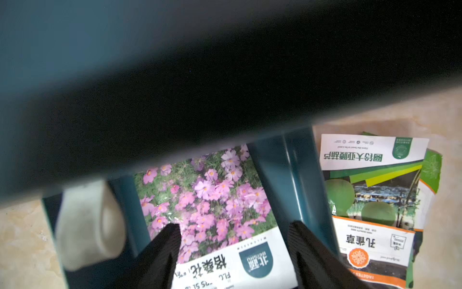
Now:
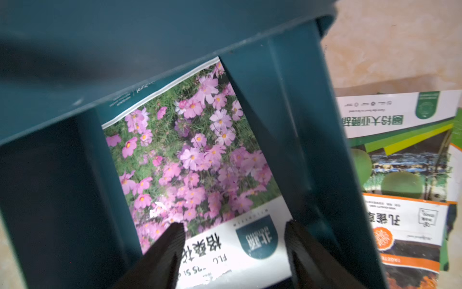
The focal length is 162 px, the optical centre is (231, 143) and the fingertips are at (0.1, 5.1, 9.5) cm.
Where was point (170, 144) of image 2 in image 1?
[187, 176]
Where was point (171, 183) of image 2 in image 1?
[185, 209]
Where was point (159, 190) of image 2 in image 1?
[175, 214]
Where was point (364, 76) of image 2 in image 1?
[353, 115]
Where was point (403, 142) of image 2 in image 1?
[381, 177]
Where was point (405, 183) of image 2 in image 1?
[381, 211]
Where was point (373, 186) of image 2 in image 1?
[354, 212]
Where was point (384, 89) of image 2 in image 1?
[368, 129]
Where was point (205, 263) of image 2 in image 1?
[212, 279]
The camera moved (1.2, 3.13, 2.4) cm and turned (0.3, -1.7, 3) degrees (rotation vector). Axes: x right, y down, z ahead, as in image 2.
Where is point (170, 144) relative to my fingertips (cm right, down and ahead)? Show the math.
Match in image 1: (187, 176)
Lens distortion: small, but non-square pixels can throw off triangulation
Depth ≈ 12.7 cm
Right of the camera = (x - centre x) * depth / focal length = (170 - 231) * 12.7 / 162 = -4.8 cm
Down from the camera = (y - centre y) * depth / focal length = (144 - 143) * 12.7 / 162 = 0.1 cm
From the fingertips = (right, down, depth) - fingertips = (-4.8, 0.1, 12.7) - (0.1, 5.1, 9.5) = (-4.9, -5.0, 3.2) cm
Between the fingers? no
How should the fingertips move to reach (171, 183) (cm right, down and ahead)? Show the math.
Match in image 1: (185, 209)
Lens distortion: small, but non-square pixels can throw off triangulation
Depth ≈ 12.5 cm
Right of the camera ≈ -4.7 cm
Down from the camera ≈ 2.9 cm
From the fingertips = (right, down, depth) - fingertips = (-4.7, 2.9, 12.5) - (0.1, 5.1, 9.5) = (-4.8, -2.2, 3.0) cm
Between the fingers? no
